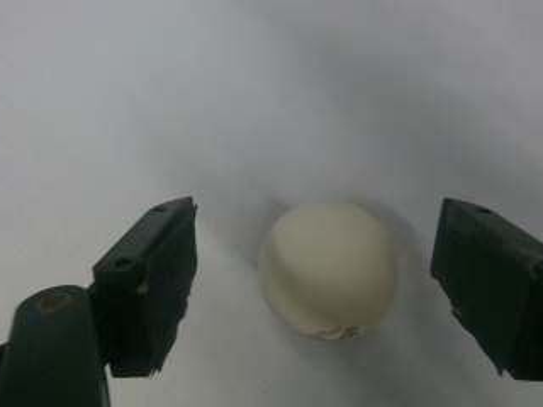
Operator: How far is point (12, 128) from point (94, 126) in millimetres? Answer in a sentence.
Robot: The real-world distance between point (12, 128) and point (94, 126) is approximately 34 millimetres.
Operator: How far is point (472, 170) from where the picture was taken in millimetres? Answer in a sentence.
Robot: Along the camera's viewing axis, point (472, 170) is 127 millimetres out.
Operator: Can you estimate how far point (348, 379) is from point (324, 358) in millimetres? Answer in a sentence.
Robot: In the real scene, point (324, 358) and point (348, 379) are separated by 11 millimetres, point to point.
